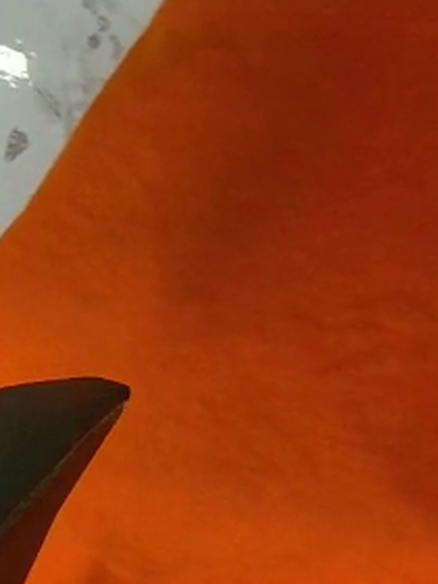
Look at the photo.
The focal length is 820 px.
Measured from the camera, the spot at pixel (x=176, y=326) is 18 centimeters away.
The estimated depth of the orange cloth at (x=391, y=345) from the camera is 16 centimeters.
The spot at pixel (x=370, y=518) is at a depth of 18 centimeters.
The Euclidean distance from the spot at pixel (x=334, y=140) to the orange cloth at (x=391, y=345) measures 4 centimeters.
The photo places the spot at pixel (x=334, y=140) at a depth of 15 centimeters.
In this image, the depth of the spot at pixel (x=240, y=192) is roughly 17 centimeters.
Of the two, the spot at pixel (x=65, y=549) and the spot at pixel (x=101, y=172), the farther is the spot at pixel (x=65, y=549).
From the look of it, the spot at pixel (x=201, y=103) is 16 centimeters from the camera.
